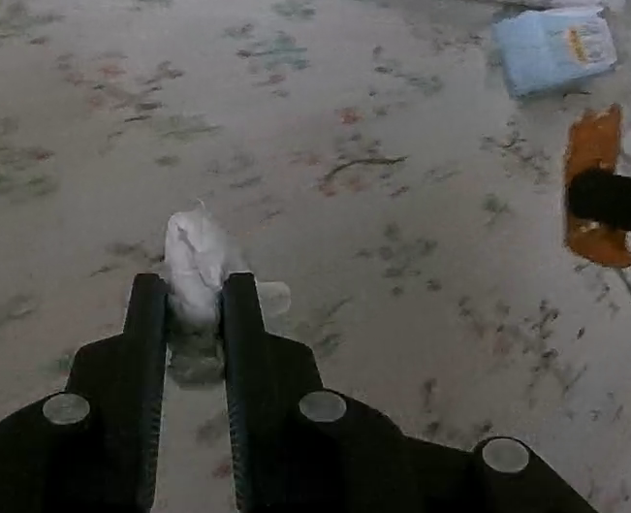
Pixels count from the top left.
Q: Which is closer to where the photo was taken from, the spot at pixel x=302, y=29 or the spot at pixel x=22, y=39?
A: Going with the spot at pixel x=22, y=39.
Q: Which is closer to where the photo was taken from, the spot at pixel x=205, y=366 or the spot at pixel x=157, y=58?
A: Going with the spot at pixel x=205, y=366.
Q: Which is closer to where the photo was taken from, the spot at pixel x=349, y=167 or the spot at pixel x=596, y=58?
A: Going with the spot at pixel x=349, y=167.
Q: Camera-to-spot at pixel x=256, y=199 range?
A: Around 9.6 inches.
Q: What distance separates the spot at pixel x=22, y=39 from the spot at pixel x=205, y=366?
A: approx 8.1 inches
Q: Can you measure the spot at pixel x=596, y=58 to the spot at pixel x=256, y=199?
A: About 10.8 inches apart.
